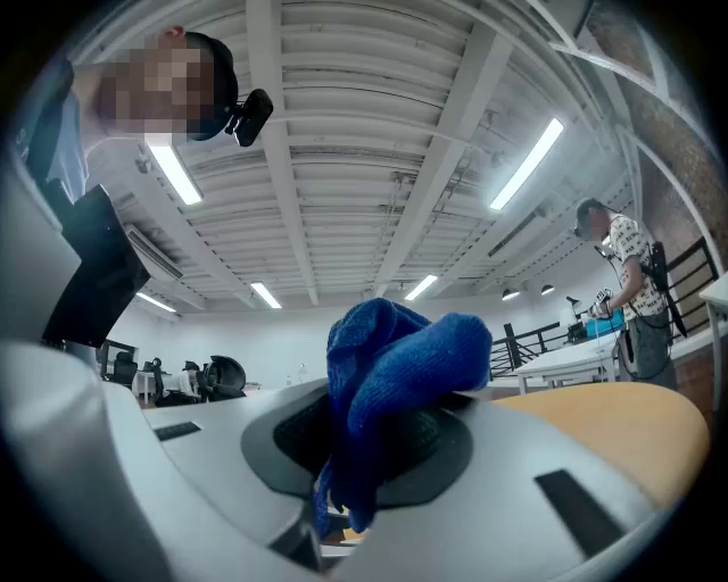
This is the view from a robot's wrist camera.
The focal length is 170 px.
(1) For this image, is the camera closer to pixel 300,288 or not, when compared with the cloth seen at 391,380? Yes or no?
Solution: no
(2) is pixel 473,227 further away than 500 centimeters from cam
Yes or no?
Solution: no
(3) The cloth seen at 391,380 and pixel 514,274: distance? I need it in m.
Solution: They're about 5.361 meters apart.
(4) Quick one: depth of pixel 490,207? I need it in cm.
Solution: I'd estimate 151.6 centimeters.
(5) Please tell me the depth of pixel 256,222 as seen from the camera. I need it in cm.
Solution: Close to 203.6 centimeters.
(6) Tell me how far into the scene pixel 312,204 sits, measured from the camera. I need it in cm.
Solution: The camera is 193.3 centimeters from pixel 312,204.
